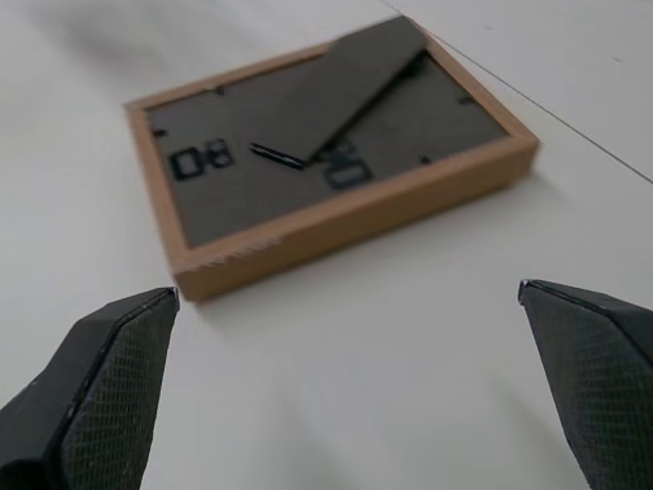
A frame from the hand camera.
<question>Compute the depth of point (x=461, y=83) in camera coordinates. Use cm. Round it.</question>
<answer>25</answer>
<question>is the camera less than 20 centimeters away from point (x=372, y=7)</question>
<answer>no</answer>
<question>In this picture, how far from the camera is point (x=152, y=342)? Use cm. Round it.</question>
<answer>9</answer>
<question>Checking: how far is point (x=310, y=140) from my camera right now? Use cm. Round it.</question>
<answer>23</answer>
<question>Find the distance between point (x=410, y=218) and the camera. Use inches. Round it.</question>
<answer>9</answer>
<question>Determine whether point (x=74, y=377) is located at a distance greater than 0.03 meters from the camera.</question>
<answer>yes</answer>
